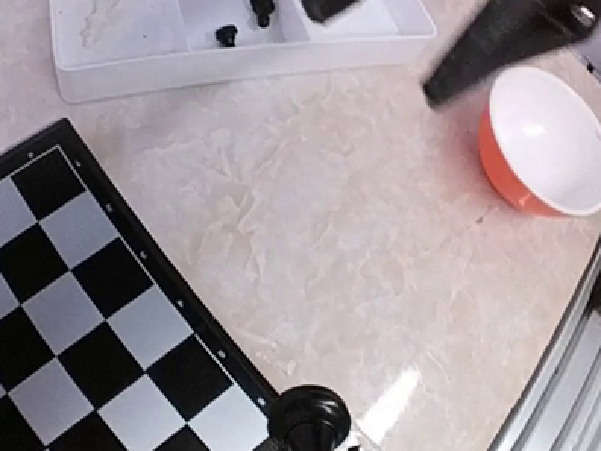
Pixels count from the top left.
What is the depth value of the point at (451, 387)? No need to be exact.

Estimated at 32 centimetres.

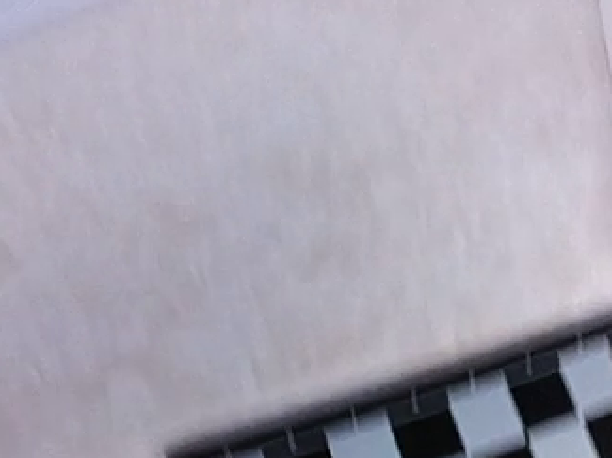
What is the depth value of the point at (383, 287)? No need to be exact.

Estimated at 37 centimetres.

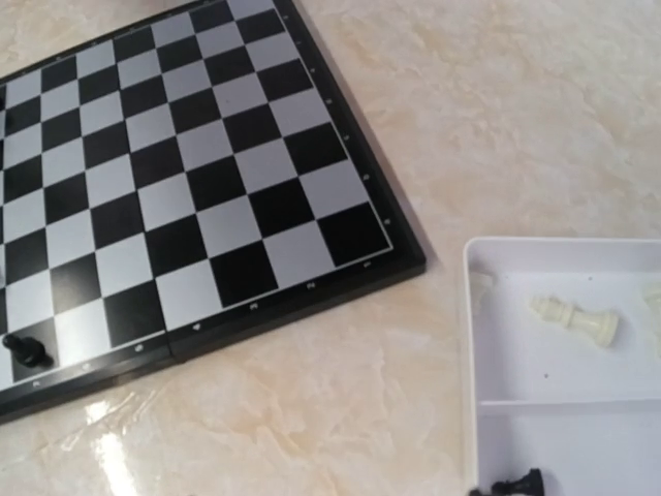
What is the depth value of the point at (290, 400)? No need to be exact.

Estimated at 26 centimetres.

